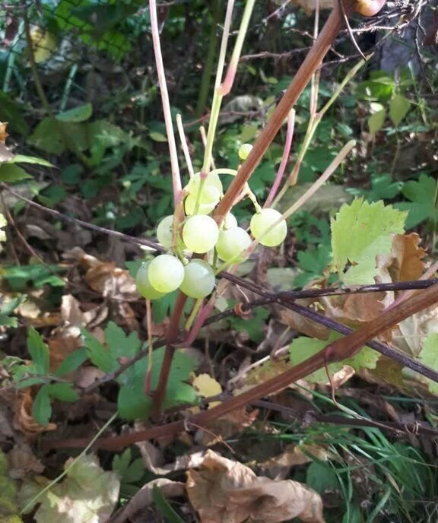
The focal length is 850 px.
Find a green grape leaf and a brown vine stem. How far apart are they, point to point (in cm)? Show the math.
Green grape leaf: pixel (363, 238), depth ~ 37.7 cm
Brown vine stem: pixel (168, 353), depth ~ 41.3 cm
Difference in the image plane ~ 10.5 cm
Depth difference = 41.3 - 37.7 = 3.6 cm
Total distance = sqrt(difference in the image plane**2 + depth difference**2) = sqrt(10.5**2 + 3.6**2) = 11.1 cm
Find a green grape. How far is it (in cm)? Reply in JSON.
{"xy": [198, 279], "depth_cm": 33.1}
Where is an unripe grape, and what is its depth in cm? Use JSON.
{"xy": [166, 273], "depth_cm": 32.1}
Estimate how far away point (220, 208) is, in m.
0.346
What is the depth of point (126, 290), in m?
0.592
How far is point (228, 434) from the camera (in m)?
0.485
